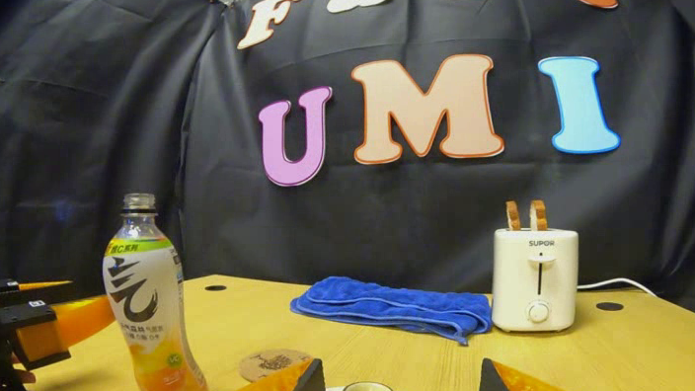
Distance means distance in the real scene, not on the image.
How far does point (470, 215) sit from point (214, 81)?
112.1cm

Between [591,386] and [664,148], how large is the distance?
667mm

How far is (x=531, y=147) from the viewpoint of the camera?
26.51 inches

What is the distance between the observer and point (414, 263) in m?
0.77

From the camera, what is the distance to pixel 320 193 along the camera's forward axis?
889 millimetres

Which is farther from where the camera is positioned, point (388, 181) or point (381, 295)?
point (388, 181)

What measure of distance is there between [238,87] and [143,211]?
1.03m

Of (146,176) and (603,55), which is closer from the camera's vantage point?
(603,55)

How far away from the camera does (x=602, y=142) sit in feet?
1.87

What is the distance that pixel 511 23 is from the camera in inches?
29.95

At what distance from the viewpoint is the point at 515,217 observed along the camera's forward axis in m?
0.49

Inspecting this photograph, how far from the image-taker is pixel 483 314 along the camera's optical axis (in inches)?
16.65

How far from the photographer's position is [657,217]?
44.9 cm

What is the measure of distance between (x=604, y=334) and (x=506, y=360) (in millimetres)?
182

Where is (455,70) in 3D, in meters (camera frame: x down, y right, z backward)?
(-0.408, 0.283, -0.791)

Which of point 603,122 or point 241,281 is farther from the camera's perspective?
point 241,281

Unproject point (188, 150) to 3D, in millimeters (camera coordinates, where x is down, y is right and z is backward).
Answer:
(-212, -635, -1128)

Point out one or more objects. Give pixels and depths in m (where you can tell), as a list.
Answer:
- round coaster (272, 363): 0.319 m
- uncapped water bottle (151, 309)
- folded blue towel (393, 307): 0.488 m
- wooden table (664, 378)
- white toaster (534, 277): 0.371 m
